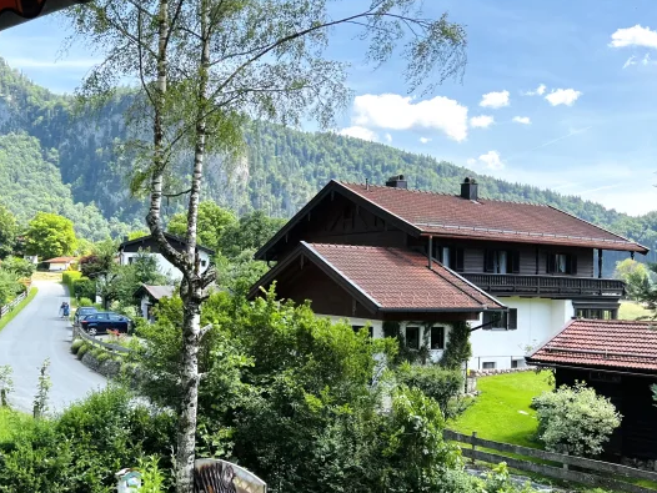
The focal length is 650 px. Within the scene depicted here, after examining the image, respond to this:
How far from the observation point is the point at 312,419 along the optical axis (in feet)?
35.8

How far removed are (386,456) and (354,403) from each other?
1045 millimetres

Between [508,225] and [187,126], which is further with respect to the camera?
[508,225]

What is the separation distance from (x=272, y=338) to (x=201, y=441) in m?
2.22

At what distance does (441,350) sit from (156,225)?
13916 mm

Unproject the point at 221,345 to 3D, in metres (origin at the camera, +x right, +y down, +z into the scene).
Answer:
(-1.91, 1.76, 11.34)

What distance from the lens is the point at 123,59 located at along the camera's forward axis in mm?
9554

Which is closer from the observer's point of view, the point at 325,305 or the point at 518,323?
the point at 325,305

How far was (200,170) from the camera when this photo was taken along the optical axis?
965 cm

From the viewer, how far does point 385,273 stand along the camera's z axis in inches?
845

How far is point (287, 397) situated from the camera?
36.5 ft

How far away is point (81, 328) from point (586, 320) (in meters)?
23.8

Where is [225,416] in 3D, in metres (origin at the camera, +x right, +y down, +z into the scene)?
(-1.83, 3.02, 11.24)

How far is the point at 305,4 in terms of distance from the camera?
9814 mm

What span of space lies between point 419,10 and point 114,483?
8013 mm

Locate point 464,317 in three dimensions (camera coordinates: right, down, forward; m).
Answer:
(4.44, 2.38, 21.90)

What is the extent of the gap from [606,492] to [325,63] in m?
9.43

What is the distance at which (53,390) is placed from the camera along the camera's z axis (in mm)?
19212

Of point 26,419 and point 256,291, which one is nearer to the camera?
point 26,419

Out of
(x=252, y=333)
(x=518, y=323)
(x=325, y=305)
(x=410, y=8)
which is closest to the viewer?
(x=410, y=8)

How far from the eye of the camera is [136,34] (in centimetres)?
939

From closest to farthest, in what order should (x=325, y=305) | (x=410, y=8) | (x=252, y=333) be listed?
(x=410, y=8) → (x=252, y=333) → (x=325, y=305)

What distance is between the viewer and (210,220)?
6219 cm
